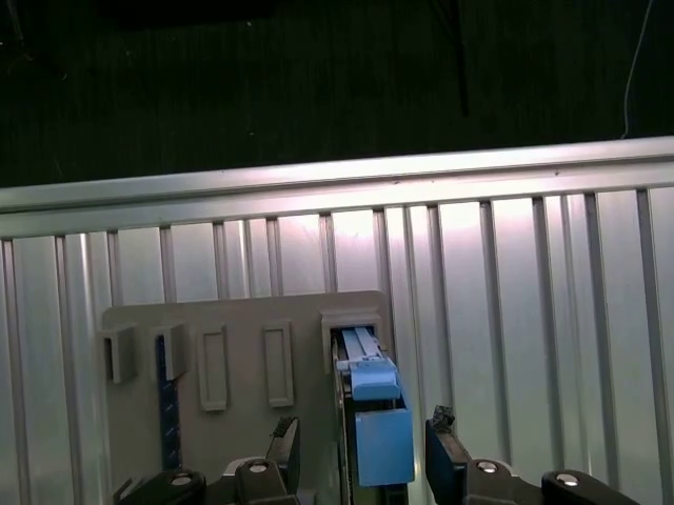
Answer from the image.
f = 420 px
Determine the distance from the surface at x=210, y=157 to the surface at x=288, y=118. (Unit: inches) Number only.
9.1

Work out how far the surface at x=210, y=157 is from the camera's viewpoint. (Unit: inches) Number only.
43.4

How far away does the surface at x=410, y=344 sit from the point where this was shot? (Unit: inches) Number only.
12.0

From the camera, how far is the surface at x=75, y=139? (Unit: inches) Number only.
43.5

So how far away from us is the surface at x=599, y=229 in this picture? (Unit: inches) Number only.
12.1

